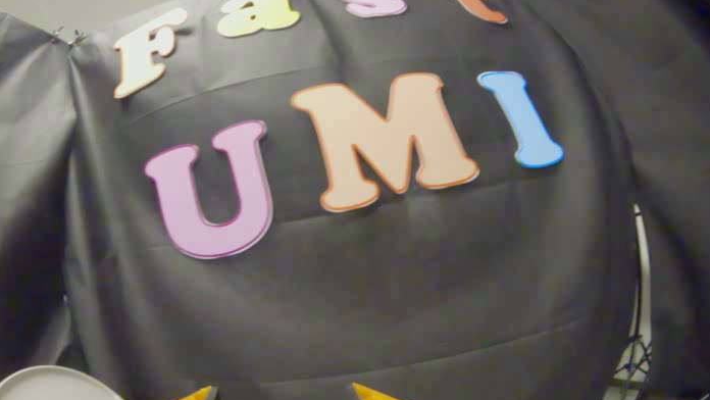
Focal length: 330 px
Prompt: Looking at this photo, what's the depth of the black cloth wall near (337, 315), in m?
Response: Roughly 0.588 m from the viewpoint.

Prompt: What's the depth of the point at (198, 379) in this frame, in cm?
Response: 53.0 cm.

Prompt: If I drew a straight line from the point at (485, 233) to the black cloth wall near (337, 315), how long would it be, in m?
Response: It's about 0.356 m.

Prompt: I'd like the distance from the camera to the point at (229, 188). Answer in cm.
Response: Roughly 67.0 cm from the viewpoint.

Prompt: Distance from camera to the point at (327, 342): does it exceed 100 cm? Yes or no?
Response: No

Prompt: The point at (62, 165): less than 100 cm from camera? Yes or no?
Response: Yes

